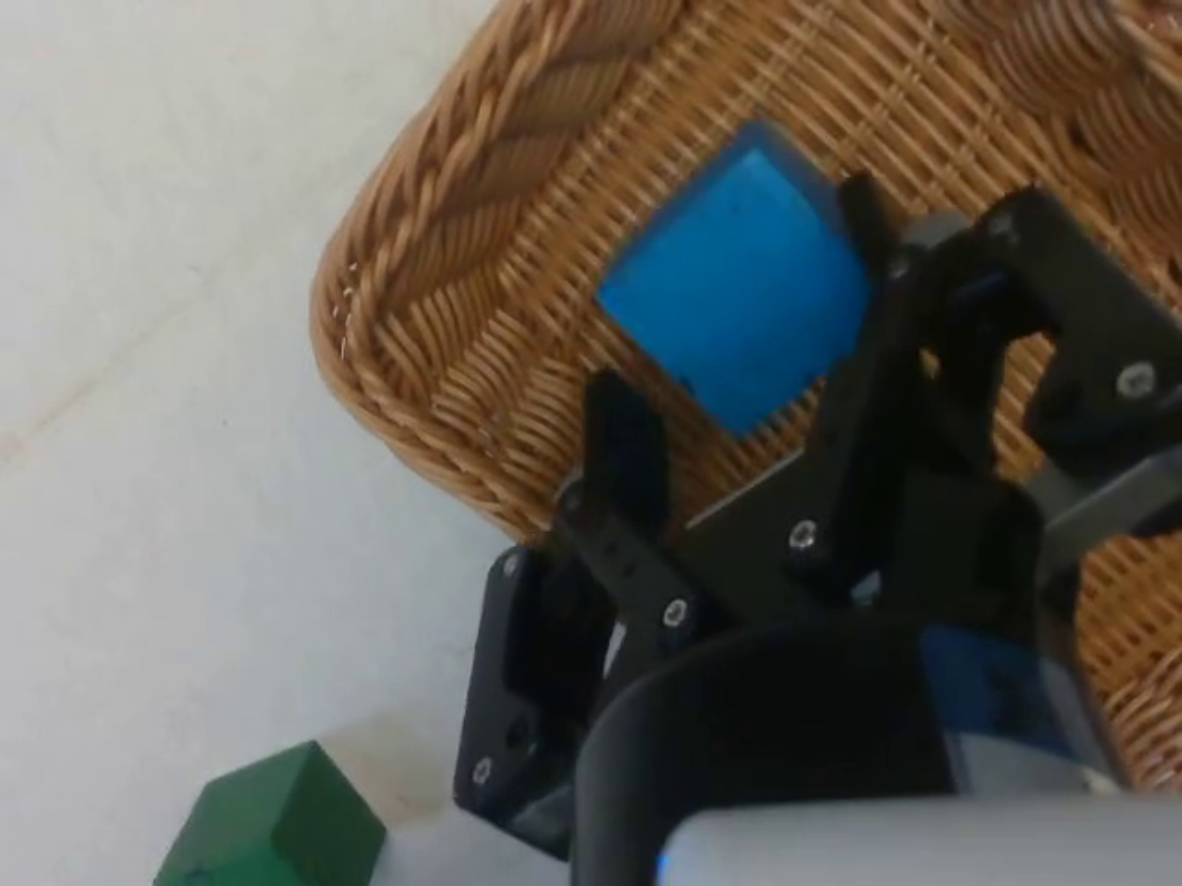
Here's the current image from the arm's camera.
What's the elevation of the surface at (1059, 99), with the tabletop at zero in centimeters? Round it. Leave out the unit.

3

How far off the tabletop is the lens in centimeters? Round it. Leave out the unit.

31

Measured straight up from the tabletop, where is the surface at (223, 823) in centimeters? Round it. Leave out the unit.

3

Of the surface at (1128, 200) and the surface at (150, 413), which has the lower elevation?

surface at (150, 413)

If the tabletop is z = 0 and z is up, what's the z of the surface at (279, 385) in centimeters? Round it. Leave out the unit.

0

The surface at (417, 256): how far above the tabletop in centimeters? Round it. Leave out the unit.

6

